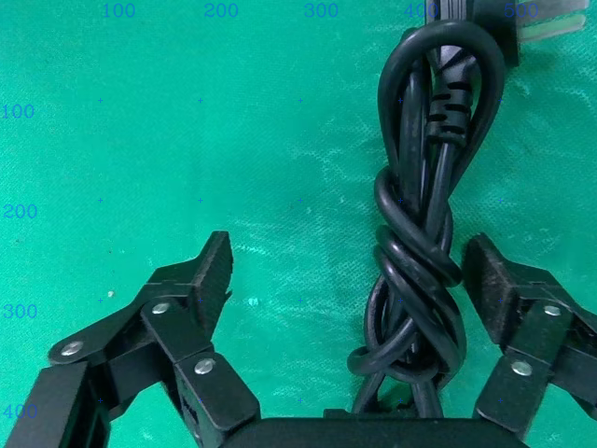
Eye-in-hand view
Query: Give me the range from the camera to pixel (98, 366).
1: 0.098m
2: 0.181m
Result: 1: 0.098m
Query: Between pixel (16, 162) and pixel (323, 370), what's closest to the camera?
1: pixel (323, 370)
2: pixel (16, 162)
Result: 1: pixel (323, 370)
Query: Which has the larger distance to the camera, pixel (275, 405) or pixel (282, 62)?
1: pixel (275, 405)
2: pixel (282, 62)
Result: 1: pixel (275, 405)
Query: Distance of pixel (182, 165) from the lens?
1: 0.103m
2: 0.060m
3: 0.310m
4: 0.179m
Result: 4: 0.179m
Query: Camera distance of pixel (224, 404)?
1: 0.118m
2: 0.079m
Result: 2: 0.079m
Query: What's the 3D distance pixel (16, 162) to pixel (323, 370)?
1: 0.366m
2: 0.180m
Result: 2: 0.180m
